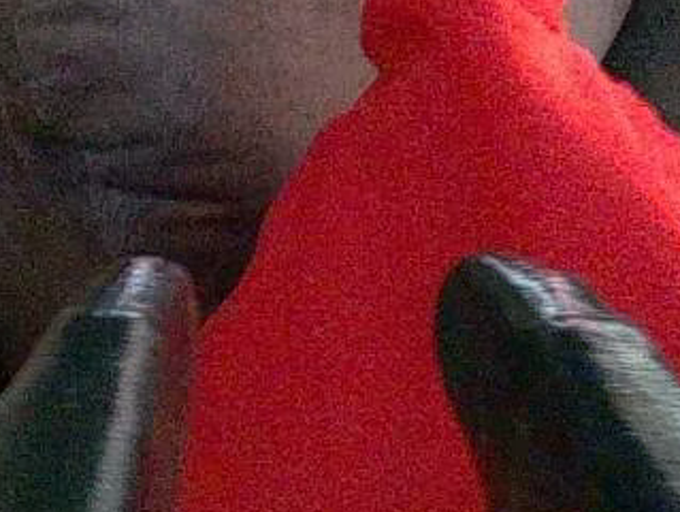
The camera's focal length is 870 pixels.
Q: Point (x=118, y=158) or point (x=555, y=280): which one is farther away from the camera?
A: Point (x=118, y=158).
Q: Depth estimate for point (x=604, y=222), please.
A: 0.164 meters.
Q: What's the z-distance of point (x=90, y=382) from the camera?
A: 0.067 meters.
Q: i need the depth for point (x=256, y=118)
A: 0.270 meters.
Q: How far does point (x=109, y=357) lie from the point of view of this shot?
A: 0.070 meters.
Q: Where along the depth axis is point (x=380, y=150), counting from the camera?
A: 0.200 meters.
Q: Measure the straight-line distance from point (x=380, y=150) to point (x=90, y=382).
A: 0.141 meters.
